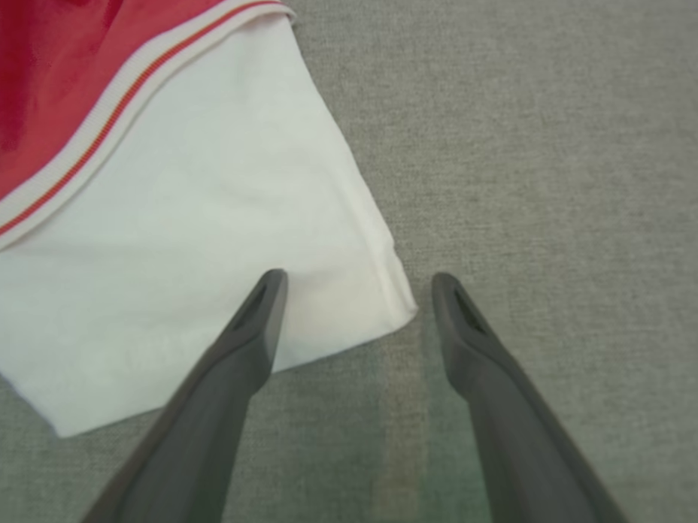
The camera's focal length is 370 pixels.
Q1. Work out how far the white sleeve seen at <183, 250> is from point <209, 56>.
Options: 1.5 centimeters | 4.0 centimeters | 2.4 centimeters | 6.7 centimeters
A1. 6.7 centimeters

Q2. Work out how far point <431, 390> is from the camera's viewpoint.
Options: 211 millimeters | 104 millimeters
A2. 104 millimeters

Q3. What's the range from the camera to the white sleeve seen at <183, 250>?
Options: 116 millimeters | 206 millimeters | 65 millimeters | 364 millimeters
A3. 116 millimeters

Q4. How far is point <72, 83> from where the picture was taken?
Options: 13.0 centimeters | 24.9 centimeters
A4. 13.0 centimeters

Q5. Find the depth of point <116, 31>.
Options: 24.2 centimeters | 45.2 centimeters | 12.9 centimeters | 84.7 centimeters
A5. 12.9 centimeters

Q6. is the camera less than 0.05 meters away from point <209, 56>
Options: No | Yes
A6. No

